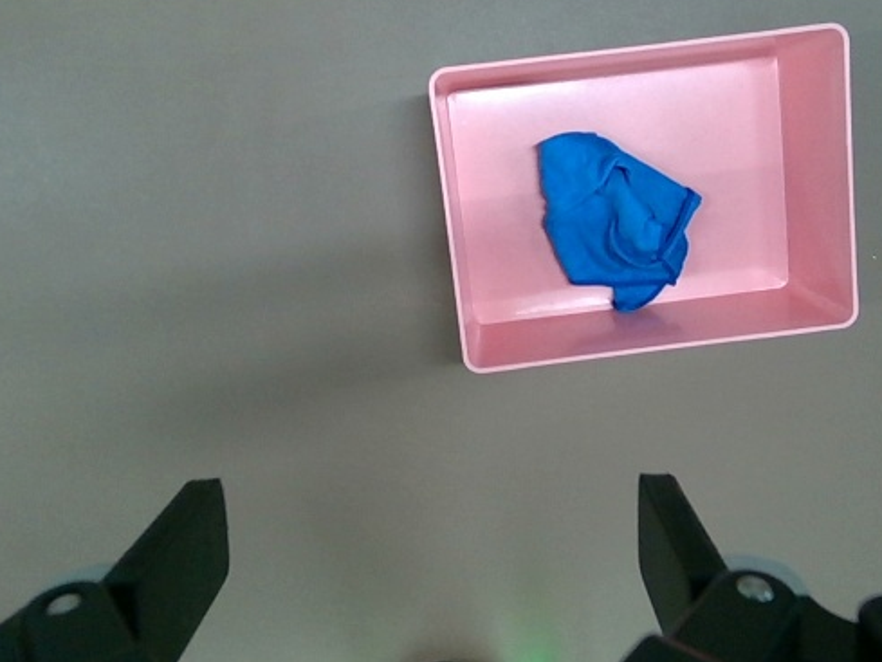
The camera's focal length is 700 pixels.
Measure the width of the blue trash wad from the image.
Around 5.9 in.
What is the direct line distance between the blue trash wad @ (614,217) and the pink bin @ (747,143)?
Around 5.5 in.
